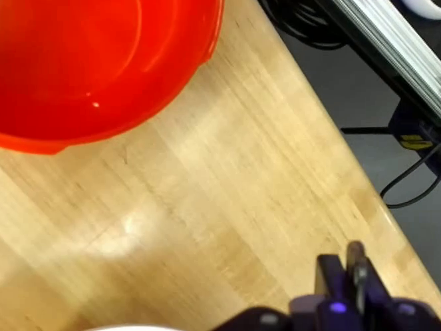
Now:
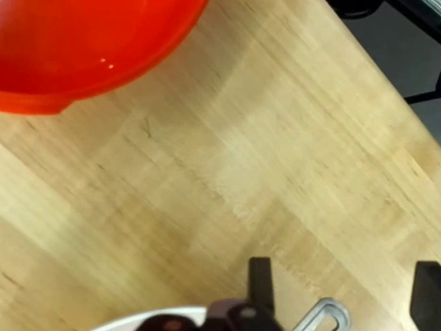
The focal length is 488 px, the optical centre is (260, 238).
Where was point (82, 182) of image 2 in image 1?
[60, 198]
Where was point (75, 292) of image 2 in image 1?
[42, 294]
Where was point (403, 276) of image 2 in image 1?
hidden
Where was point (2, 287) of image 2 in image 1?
out of view
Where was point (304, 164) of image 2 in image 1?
[260, 199]
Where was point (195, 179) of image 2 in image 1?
[162, 204]
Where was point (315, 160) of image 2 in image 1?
[270, 197]
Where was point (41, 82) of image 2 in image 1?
[34, 108]
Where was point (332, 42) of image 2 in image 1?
[296, 98]
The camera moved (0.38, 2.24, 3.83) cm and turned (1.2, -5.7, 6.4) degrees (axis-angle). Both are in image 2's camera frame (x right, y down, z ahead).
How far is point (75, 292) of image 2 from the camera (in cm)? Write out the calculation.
Same point in image 1: (42, 294)
Lens distortion: small
With the camera's turn undone = (42, 294) rotated by (-1.2, 5.7, -6.4) degrees = (105, 323)
Shift in y = 323 - 292 = 31 px
Pixels from centre = 323 - 238 = 85 px
Depth = (focal length * move down - pixels from centre * move ahead) / shift = (488 * 2.24 - 85 * 3.83) / 31 = (1093.12 - 325.55) / 31 = 767.57 / 31 = 24.8 cm
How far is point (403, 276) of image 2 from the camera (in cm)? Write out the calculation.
Same point in image 1: hidden, so can't triangulate
Estimated depth ~ 31.2 cm
